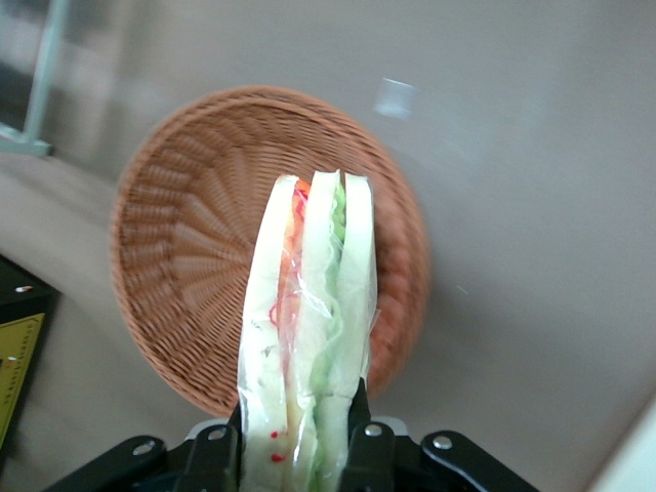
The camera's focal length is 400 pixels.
Query: What distance separates the sandwich located at (308,338) from the basket located at (195,277) in m? Digits only.
Result: 0.301
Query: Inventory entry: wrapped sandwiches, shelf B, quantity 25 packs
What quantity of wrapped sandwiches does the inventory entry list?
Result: The entry lists 25 packs of wrapped sandwiches.
Query: What depth does the camera see the basket located at (195,277) at in m? Digits only.
Result: 0.407
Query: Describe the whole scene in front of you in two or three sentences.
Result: My black gripper is holding a white-bread sandwich in clear wrapping, with red and green fillings showing. Behind it, a round reddish-brown wicker basket sits on a plain grey surface. A black and yellow object is partly visible at the left edge, and a pale blue-green frame is in the top left corner.
Query: What's the z-distance of the sandwich located at (308,338) from the camera in m? Digits only.
Result: 0.137
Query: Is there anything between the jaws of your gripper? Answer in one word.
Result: Yes
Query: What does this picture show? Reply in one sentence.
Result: A wrapped sandwich is held in my black gripper above a round woven basket on a grey surface.
Query: Please estimate how far pixel (439,112) lies from pixel (544,376). Give it in m. Digits only.
Result: 0.247
